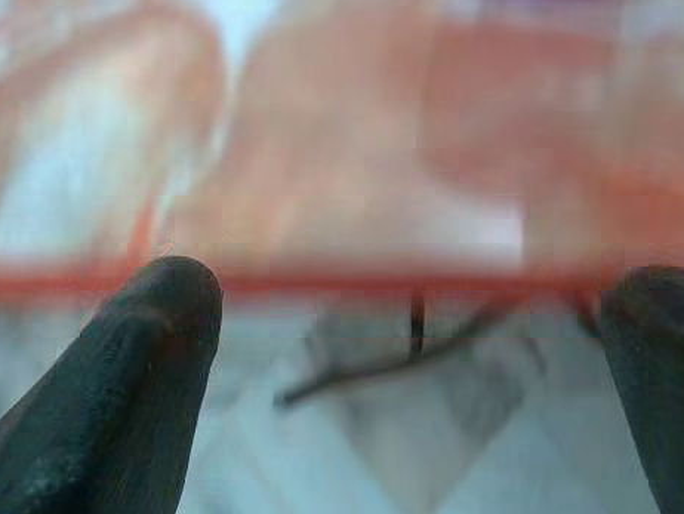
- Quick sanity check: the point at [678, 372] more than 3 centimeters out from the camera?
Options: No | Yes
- Yes
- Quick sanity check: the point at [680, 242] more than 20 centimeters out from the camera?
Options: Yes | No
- No
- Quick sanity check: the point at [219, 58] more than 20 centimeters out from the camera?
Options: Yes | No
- No
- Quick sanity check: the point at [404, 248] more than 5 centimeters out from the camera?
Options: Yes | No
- Yes
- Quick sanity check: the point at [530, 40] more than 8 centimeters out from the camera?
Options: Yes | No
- Yes
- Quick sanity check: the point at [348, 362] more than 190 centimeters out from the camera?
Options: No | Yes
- No
